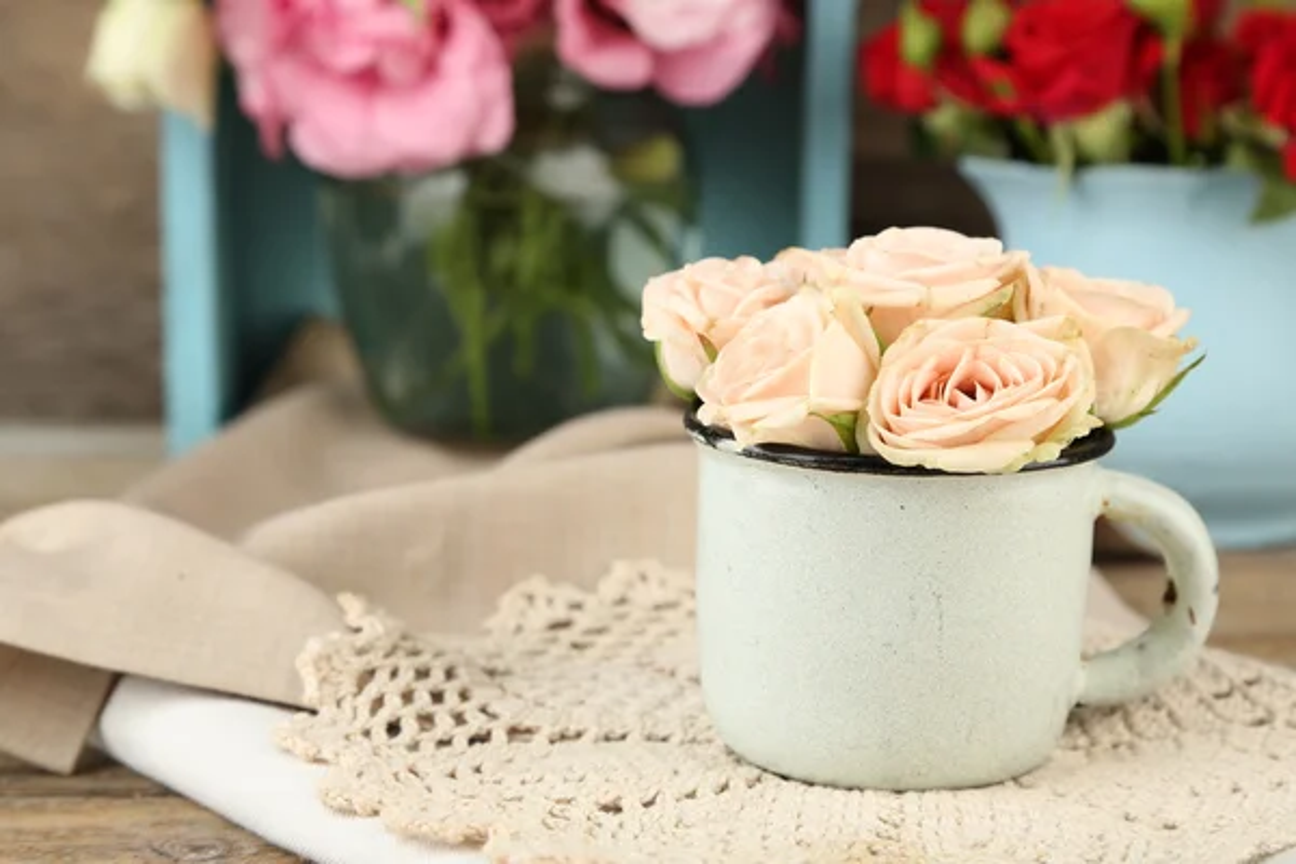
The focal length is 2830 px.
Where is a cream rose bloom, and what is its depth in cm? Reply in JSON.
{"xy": [919, 275], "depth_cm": 55.9}
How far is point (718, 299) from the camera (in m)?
0.57
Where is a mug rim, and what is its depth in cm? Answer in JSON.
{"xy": [875, 463], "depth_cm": 55.5}
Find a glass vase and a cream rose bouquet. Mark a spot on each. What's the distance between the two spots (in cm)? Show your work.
Glass vase: at (515, 266), depth ~ 83.5 cm
Cream rose bouquet: at (914, 348), depth ~ 54.6 cm
Offset across the image ~ 9.6 cm
Depth offset = 83.5 - 54.6 = 28.9 cm
Straight-line distance = sqrt(offset across the image**2 + depth offset**2) = sqrt(9.6**2 + 28.9**2) = 30.5 cm
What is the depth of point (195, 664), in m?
0.62
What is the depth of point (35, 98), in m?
0.96
